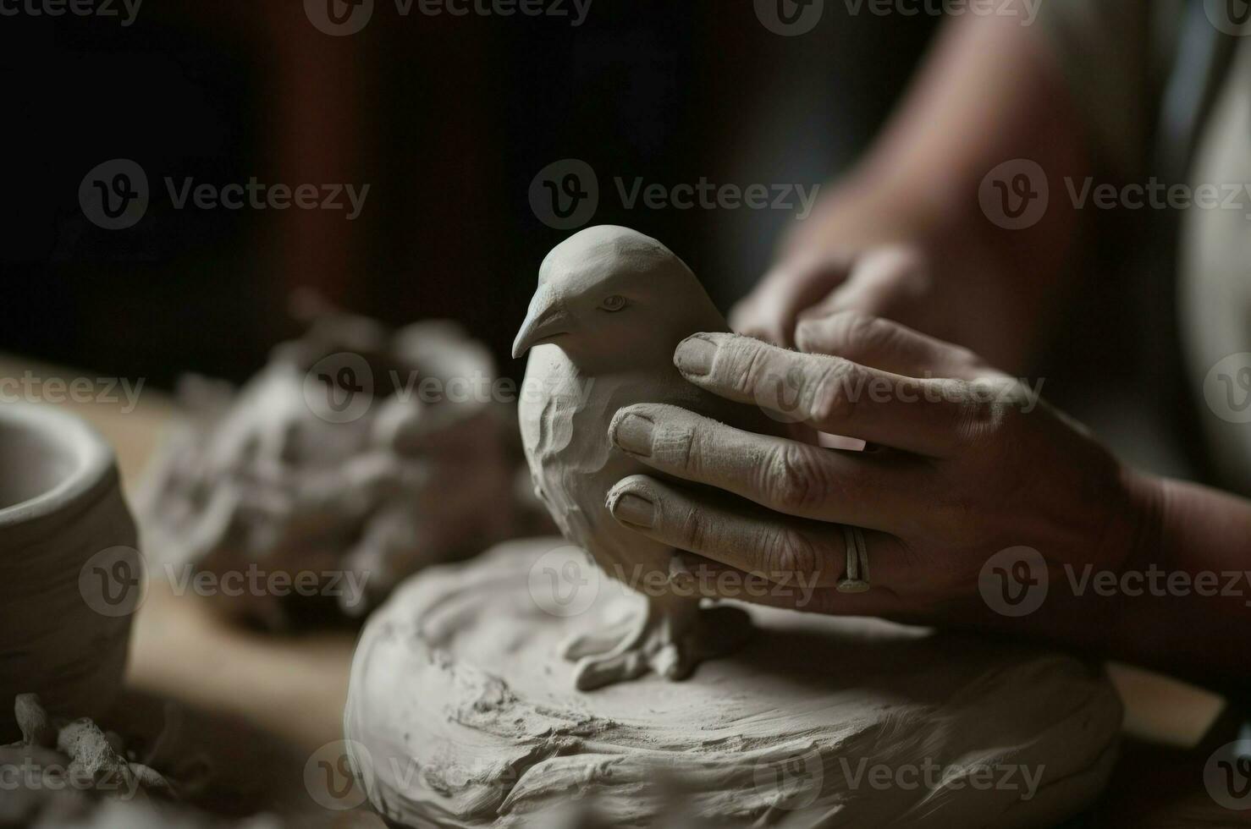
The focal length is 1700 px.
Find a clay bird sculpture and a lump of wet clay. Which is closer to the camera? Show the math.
Clay bird sculpture: at (577, 407), depth: about 54.7 cm
Lump of wet clay: at (337, 470), depth: about 73.0 cm
Compare the depths: 54.7 < 73.0
Closer: clay bird sculpture
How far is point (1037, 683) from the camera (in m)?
0.573
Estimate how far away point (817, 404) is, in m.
0.521
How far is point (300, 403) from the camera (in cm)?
73.1
